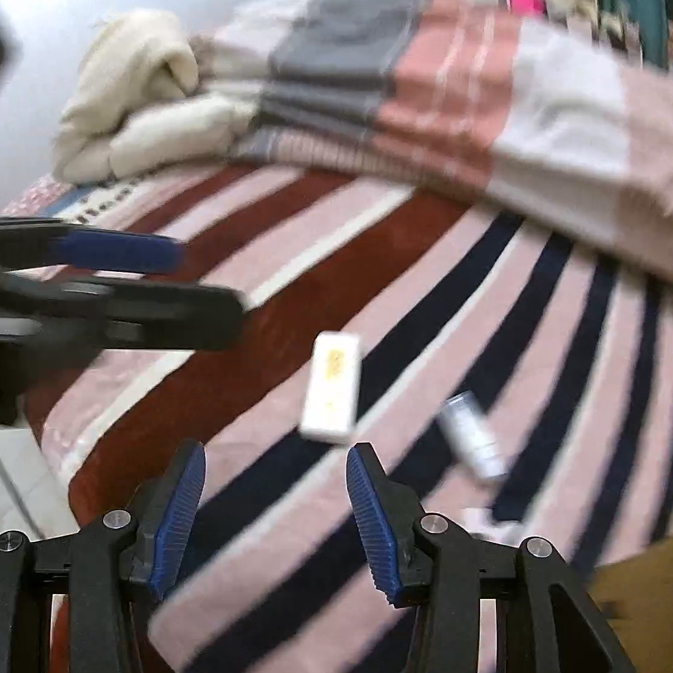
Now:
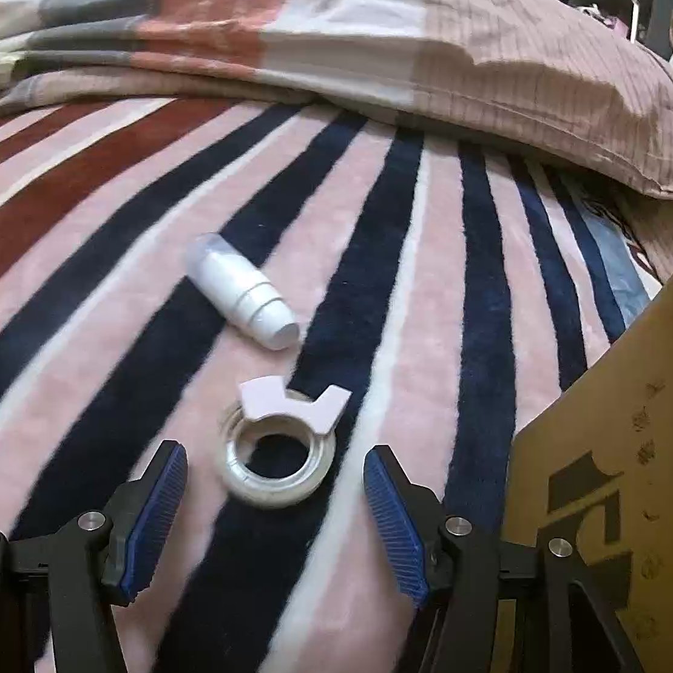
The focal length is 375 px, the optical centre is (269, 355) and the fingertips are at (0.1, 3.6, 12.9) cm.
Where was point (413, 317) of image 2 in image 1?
[568, 472]
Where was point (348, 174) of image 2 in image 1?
[553, 321]
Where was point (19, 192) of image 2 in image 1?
[292, 281]
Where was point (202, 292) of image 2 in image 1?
[444, 434]
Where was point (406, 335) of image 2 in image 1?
[561, 487]
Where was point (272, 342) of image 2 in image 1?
[484, 480]
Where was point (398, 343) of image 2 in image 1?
[555, 491]
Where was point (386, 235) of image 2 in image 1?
[568, 395]
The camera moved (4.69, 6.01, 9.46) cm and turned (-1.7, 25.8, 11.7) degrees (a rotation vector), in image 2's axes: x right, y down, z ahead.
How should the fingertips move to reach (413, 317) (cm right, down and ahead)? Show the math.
Same point in image 1: (568, 472)
Lens distortion: too large to triangulate
Estimated depth ≈ 17.3 cm
Right of the camera ≈ 7.0 cm
Down from the camera ≈ -1.9 cm
From the fingertips = (right, down, depth) − fingertips = (7.0, -1.9, 17.3) − (0.1, 3.6, 12.9) = (6.9, -5.5, 4.4) cm
Between the fingers? no
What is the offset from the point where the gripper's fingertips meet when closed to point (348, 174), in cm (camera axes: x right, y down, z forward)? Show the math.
Same point in image 1: (553, 321)
Lens distortion: significant, but it mostly cancels in the depth
With the camera's turn undone = (553, 321) rotated by (1.7, -25.8, -11.7) degrees = (335, 286)
Shift in y = 286 − 174 = 112 px
Pixels from centre = 286 − 355 = -69 px
Depth = (focal length × move down − pixels from centre × move ahead) ÷ shift = (375 × 6.01 − (-69) × 9.46) ÷ 112 = (2253.75 − (-652.74)) ÷ 112 = 2906.49 ÷ 112 = 26.0 cm
Right of the camera ≈ 6.0 cm
Down from the camera ≈ -14.0 cm
From the fingertips = (right, down, depth) − fingertips = (6.0, -14.0, 26.0) − (0.1, 3.6, 12.9) = (5.9, -17.6, 13.1) cm
Between the fingers? no
